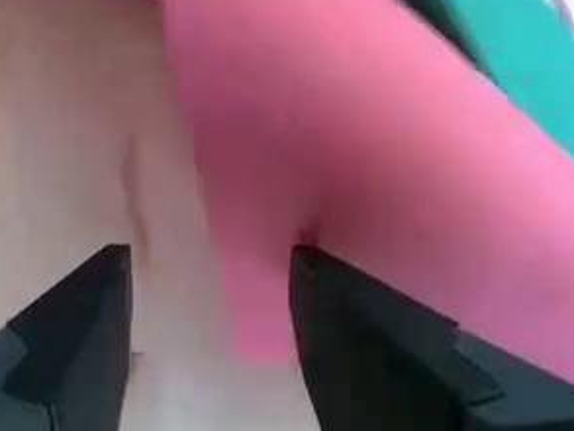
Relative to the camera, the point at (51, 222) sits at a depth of 16.0 centimetres.
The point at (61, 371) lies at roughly 6.0 centimetres from the camera.
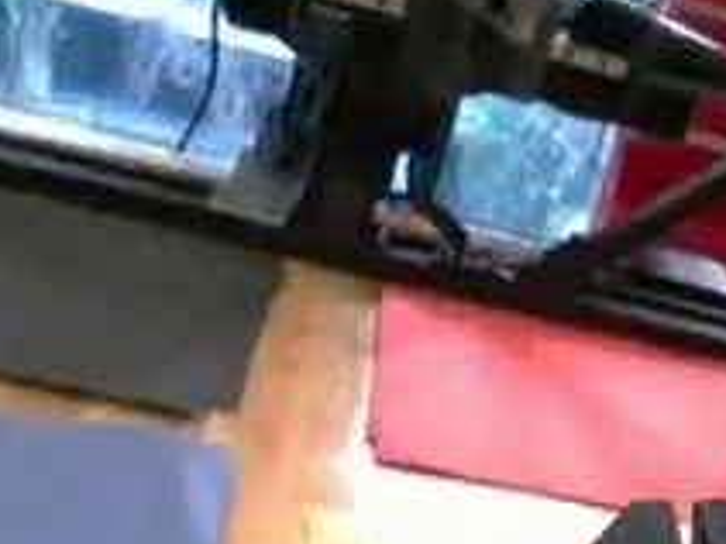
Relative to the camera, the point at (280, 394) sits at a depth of 57.6 centimetres.
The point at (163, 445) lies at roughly 49.8 centimetres from the camera.
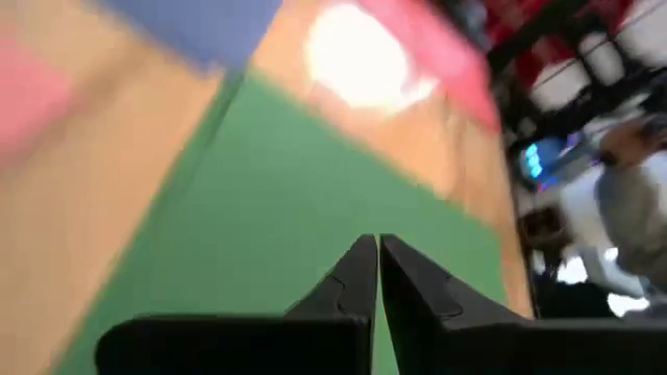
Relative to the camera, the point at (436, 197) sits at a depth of 35.0 centimetres.
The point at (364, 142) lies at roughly 31.5 centimetres from the camera.
